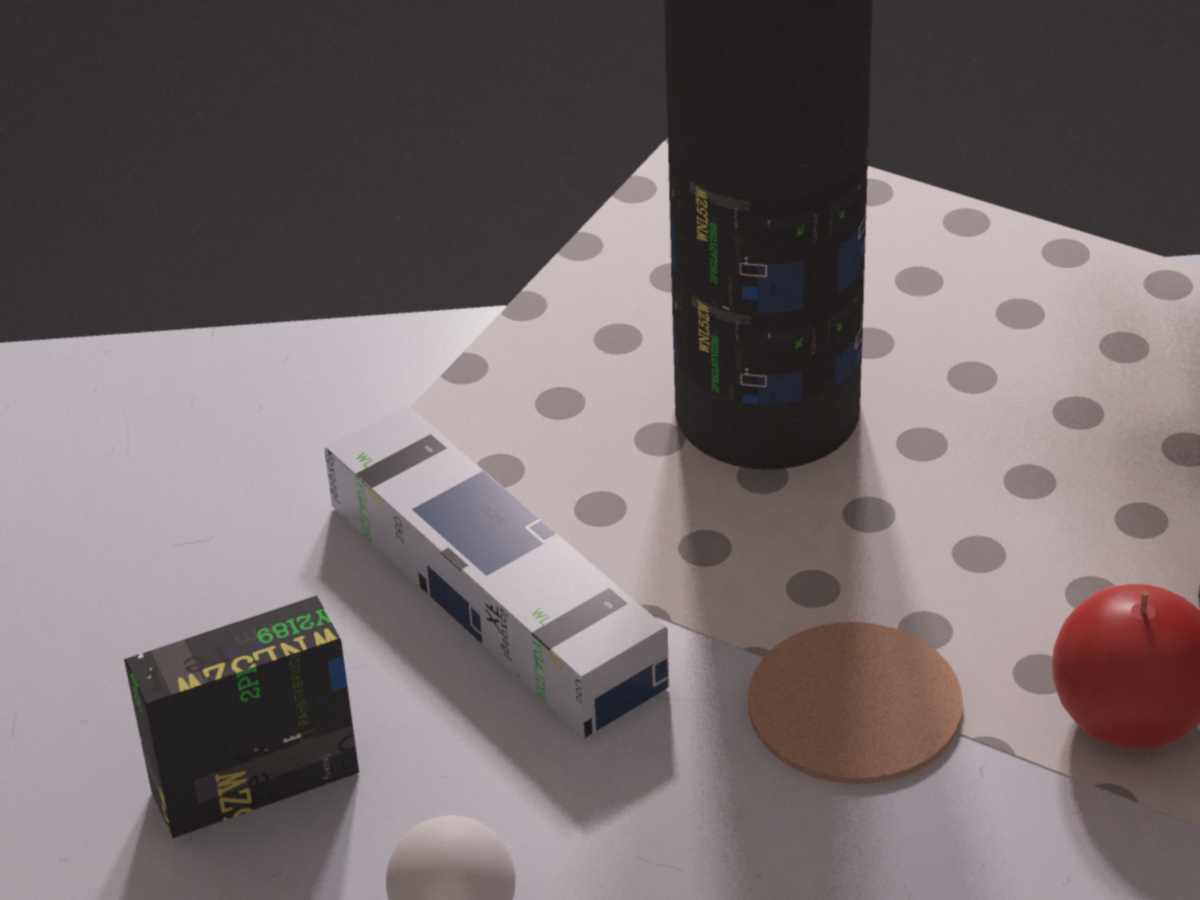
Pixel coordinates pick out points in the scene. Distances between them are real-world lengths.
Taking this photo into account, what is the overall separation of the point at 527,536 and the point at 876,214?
0.325m

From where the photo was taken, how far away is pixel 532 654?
1.232 m

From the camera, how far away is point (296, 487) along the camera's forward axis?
135.4cm

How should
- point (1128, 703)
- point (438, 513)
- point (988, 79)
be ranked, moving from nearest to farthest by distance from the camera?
point (1128, 703) < point (438, 513) < point (988, 79)

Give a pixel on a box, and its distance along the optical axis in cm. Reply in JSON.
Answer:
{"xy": [499, 570], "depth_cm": 125.2}

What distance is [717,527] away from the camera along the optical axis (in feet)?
4.337

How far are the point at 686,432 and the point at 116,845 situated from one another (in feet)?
1.115

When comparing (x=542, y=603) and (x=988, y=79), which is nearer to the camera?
(x=542, y=603)

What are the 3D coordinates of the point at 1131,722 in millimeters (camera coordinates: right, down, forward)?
(215, 110, 1177)

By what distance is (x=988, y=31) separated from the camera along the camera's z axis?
3.211 m

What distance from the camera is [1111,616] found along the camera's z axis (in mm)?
1183

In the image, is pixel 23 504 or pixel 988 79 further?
pixel 988 79

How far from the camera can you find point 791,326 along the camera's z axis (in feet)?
4.246

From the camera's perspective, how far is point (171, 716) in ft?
3.778

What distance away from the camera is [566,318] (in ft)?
4.720

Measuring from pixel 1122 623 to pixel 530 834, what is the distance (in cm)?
25.5

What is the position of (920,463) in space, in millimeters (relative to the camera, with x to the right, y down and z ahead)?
(148, 6, 1349)

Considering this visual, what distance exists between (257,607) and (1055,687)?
353 millimetres
